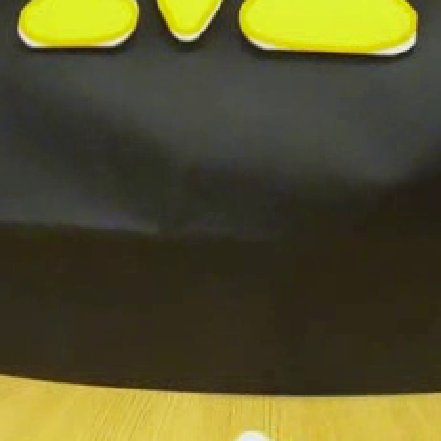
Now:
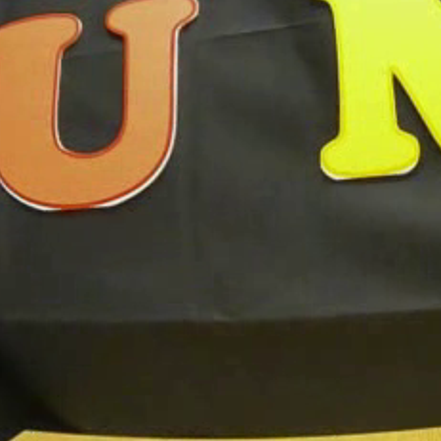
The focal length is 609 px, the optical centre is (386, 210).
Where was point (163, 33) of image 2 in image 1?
out of view
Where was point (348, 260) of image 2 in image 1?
[20, 155]
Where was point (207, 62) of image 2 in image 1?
out of view
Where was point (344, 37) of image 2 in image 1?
out of view
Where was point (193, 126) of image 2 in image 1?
out of view
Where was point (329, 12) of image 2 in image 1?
out of view
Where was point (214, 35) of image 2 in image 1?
out of view
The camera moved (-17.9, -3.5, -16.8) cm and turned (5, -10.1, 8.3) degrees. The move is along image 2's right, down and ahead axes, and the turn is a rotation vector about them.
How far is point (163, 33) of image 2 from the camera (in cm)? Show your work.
Same point in image 1: out of view, so can't triangulate
Depth by eye ≈ 64.5 cm
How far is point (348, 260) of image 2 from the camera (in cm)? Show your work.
Same point in image 1: (20, 155)
Lens distortion: too large to triangulate
Depth by eye ≈ 64.8 cm
